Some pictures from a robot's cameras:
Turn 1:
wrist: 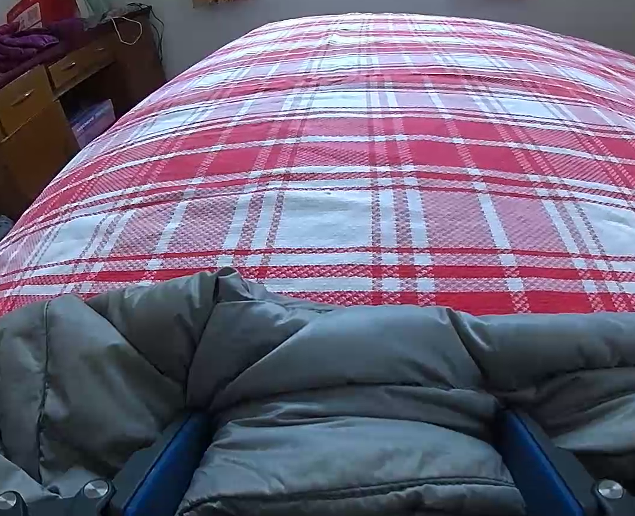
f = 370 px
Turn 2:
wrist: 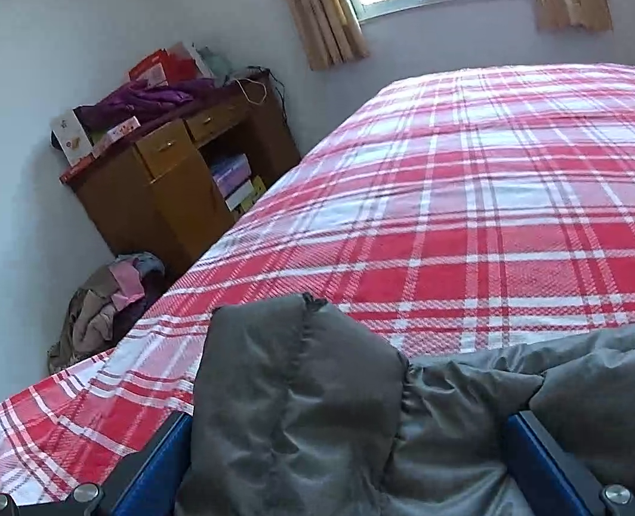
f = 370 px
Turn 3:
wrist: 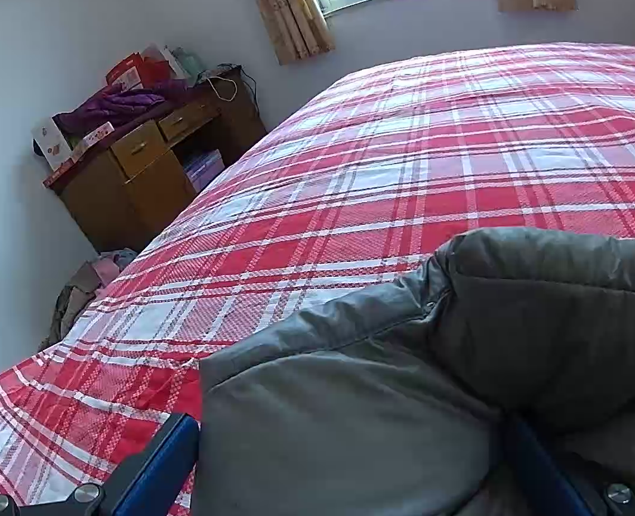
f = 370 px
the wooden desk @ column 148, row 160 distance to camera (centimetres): 142.2
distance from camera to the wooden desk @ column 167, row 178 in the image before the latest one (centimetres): 134.3
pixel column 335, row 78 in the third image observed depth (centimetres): 191.4
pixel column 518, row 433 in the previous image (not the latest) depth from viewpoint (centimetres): 8.2
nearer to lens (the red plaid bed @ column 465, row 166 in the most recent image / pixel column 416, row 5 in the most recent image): red plaid bed @ column 465, row 166 in the most recent image
